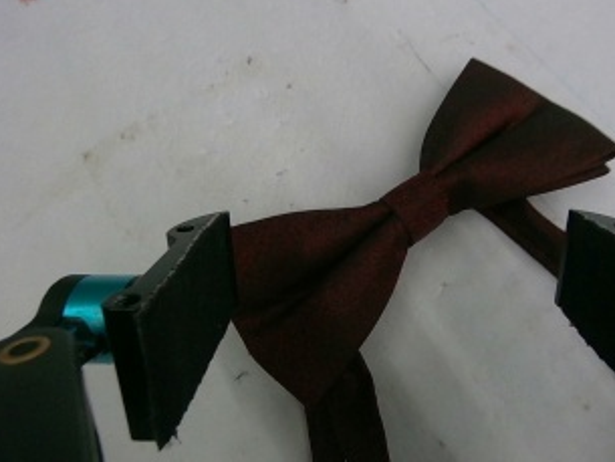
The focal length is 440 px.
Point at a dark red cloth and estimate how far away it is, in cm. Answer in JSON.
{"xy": [509, 148], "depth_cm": 11.4}
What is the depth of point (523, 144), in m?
0.114
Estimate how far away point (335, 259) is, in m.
0.105
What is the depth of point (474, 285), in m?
0.134
